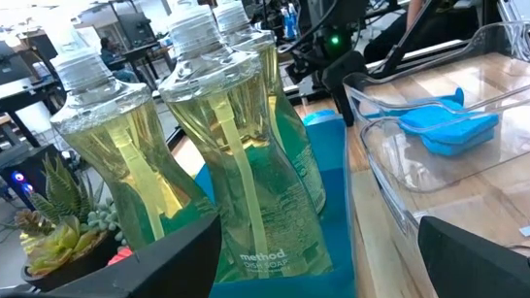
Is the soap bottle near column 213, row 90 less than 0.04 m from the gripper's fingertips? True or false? false
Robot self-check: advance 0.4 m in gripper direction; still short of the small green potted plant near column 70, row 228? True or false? false
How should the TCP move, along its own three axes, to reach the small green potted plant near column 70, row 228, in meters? left 0.256 m, down 0.110 m, forward 0.199 m
